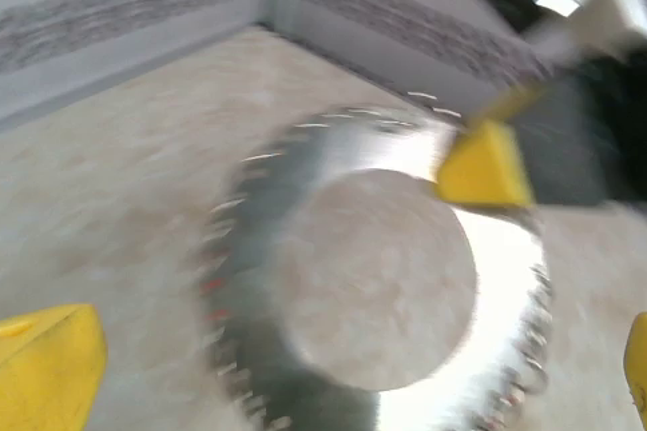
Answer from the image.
The horizontal and vertical correction to target the wide metal disc is 1.5 cm to the left and 9.8 cm down.
The wide metal disc sits 18.6 cm from the camera.
